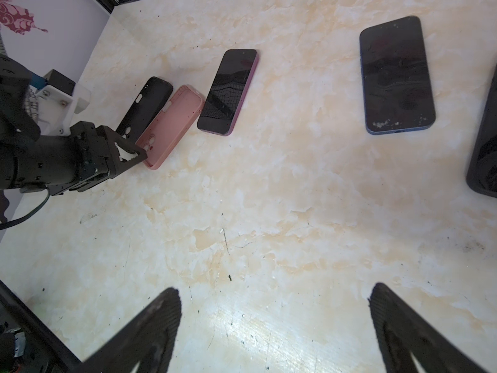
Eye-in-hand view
Sweeping a sheet leftward across the whole view, which ends up covered first: the purple-edged phone at [226, 93] or the blue-edged phone at [397, 77]?
Answer:
the blue-edged phone
If a vertical line swept across the image from right to left, which would it hit last: the purple-edged phone at [226, 93] or the blue-edged phone at [397, 77]?
Answer:
the purple-edged phone
